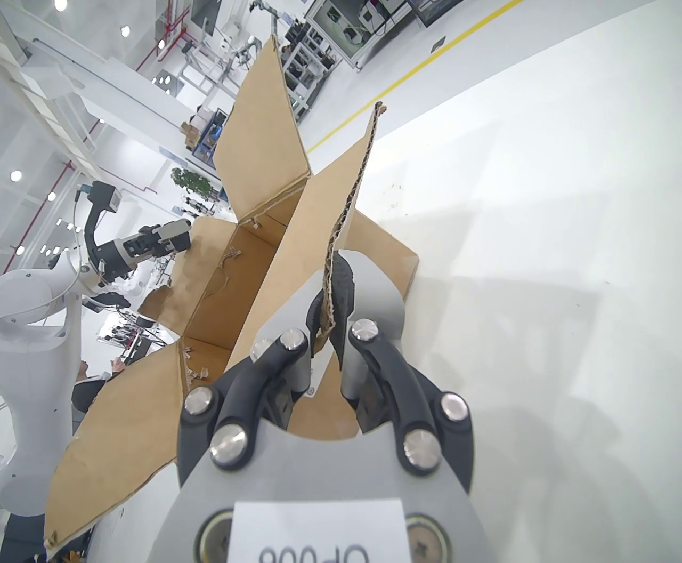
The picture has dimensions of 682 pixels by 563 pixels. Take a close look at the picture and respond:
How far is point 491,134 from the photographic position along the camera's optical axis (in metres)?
0.287

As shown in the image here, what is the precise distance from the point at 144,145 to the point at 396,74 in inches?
262.33

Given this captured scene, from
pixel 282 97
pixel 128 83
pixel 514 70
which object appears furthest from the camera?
pixel 128 83

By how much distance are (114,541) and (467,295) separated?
15.117 feet

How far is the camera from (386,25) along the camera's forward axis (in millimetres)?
2612

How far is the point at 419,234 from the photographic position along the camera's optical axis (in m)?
0.317

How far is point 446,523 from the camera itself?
0.046 m

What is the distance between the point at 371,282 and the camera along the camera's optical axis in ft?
0.309

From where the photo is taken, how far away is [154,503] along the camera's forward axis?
2.172m

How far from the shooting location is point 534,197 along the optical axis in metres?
0.218

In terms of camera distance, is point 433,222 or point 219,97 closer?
point 433,222

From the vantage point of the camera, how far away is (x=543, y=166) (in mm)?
222

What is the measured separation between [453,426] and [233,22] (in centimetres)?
773.4

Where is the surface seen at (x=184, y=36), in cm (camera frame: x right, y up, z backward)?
(-350.4, 579.3, -576.5)

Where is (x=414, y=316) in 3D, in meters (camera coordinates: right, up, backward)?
(0.090, -0.045, -0.273)

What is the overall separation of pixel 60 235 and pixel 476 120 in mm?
9224

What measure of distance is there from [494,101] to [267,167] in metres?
0.297

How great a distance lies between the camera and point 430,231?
304 millimetres

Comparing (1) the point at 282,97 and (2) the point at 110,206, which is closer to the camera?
(1) the point at 282,97

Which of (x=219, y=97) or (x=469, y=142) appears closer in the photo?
(x=469, y=142)

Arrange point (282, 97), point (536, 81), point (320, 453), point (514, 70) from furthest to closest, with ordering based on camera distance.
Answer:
1. point (514, 70)
2. point (536, 81)
3. point (282, 97)
4. point (320, 453)

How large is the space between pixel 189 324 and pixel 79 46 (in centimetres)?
793.2

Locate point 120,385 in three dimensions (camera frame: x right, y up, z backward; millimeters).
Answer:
(-273, -144, -325)
